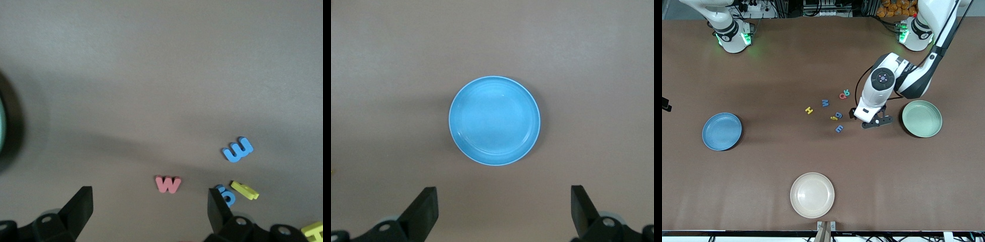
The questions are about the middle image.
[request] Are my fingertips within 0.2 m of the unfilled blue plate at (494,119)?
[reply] No
